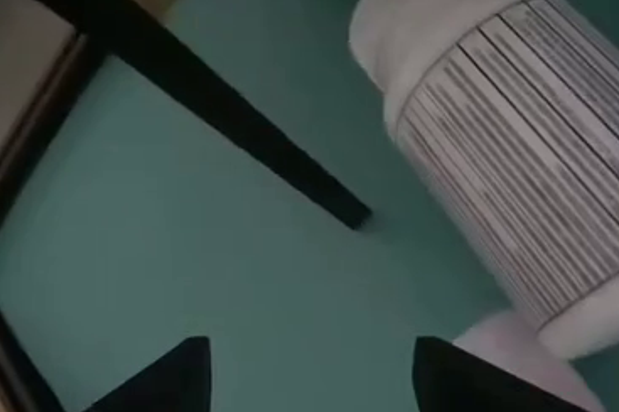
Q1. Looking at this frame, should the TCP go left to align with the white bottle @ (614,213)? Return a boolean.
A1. false

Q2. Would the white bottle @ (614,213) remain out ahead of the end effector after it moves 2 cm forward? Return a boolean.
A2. true

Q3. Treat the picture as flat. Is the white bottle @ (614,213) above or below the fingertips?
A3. above

